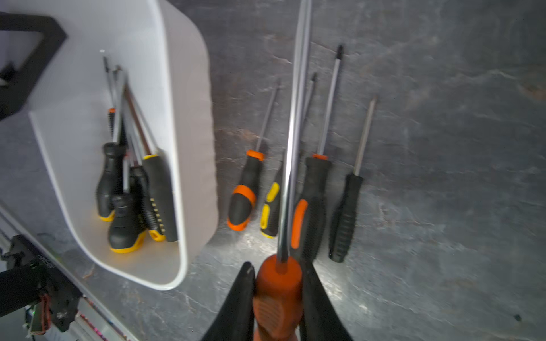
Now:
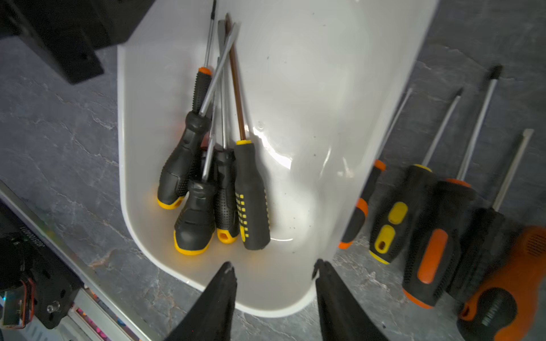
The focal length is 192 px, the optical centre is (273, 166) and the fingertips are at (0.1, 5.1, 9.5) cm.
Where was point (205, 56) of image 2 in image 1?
[111, 99]
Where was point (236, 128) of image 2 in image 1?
[141, 147]
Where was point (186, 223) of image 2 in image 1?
[115, 228]
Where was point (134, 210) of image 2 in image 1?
[78, 226]
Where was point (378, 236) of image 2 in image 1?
[262, 215]
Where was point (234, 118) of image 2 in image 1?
[138, 140]
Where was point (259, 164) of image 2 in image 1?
[168, 171]
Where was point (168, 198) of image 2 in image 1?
[105, 212]
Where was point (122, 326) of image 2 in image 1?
[112, 324]
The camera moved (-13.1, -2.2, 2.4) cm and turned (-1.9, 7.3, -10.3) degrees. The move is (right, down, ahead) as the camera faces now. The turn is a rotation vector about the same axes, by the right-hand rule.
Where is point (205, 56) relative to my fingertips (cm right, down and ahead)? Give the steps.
Same point in image 1: (111, 99)
Lens distortion: small
With the camera's turn undone = (111, 99) rotated by (1.9, -7.3, 10.3) degrees = (79, 48)
Disparity in x = 79 − 205 = -126 px
Pixels from centre = 79 − 273 = -194 px
Depth = (focal length × move right − pixels from centre × move ahead) / disparity = (192 × (-13.1) − (-194) × 2.4) / (-126) = (-2515.2 − (-465.6)) / (-126) = -2049.6 / (-126) = 16.3 cm
Right of the camera ≈ -5.8 cm
Down from the camera ≈ -8.7 cm
Offset = (right, down, depth) − fingertips = (-5.8, -8.7, 16.3) − (0.1, 5.1, 9.5) = (-5.9, -13.8, 6.8) cm
Is that point where the fingertips would close? no
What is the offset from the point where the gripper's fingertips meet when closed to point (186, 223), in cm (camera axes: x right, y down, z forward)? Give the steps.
Same point in image 1: (115, 228)
Lens distortion: small
With the camera's turn undone = (115, 228) rotated by (1.9, -7.3, 10.3) degrees = (61, 194)
Disparity in x = 61 − 186 = -125 px
Pixels from centre = 61 − 273 = -212 px
Depth = (focal length × move right − pixels from centre × move ahead) / disparity = (192 × (-13.1) − (-212) × 2.4) / (-125) = (-2515.2 − (-508.8)) / (-125) = -2006.4 / (-125) = 16.1 cm
Right of the camera ≈ -7.3 cm
Down from the camera ≈ 4.4 cm
Offset = (right, down, depth) − fingertips = (-7.3, 4.4, 16.1) − (0.1, 5.1, 9.5) = (-7.4, -0.7, 6.6) cm
Is that point where the fingertips would close? no
